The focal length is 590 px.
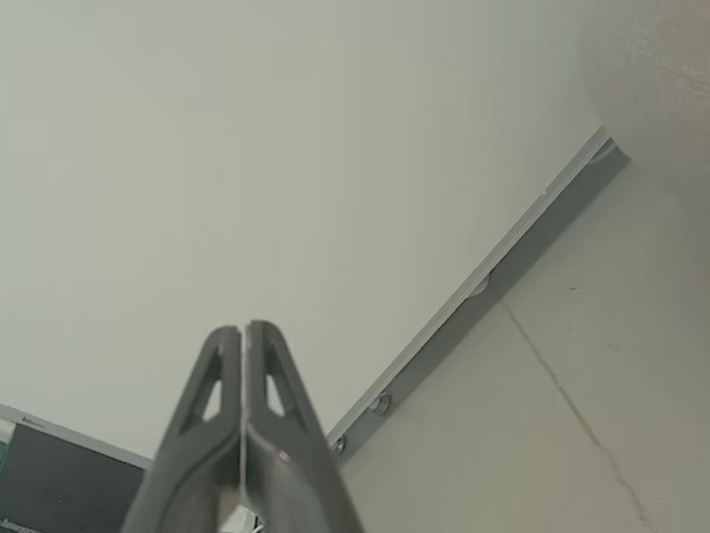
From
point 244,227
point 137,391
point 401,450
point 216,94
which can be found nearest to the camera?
point 216,94

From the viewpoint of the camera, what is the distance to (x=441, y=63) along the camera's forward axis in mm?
683

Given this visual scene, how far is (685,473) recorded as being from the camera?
574 millimetres

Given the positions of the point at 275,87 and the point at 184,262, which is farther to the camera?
the point at 184,262

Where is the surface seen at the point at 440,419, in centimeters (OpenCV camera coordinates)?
(11.9, 21.9, 86.4)

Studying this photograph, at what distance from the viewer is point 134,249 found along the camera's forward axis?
27.66 inches

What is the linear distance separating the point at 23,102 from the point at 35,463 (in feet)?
4.464

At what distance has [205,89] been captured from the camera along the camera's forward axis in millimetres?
635

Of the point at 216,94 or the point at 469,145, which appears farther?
the point at 469,145

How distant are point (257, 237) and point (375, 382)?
0.996 feet

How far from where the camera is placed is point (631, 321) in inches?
27.59

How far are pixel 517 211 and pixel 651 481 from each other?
345mm

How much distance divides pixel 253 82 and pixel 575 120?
382 millimetres

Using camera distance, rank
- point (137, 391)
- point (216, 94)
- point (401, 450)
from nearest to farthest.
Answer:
1. point (216, 94)
2. point (137, 391)
3. point (401, 450)

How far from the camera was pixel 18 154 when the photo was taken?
2.021 ft

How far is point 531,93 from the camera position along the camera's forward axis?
0.724 metres

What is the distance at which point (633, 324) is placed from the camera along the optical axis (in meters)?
0.695

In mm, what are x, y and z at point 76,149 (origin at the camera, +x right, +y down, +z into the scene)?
(-317, -136, 630)

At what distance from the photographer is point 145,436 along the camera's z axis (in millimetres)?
852

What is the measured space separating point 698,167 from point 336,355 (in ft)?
1.908

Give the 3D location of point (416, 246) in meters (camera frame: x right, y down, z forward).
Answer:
(0.077, -0.025, 0.792)

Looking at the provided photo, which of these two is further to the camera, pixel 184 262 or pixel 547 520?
pixel 184 262

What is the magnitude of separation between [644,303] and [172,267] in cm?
54.4
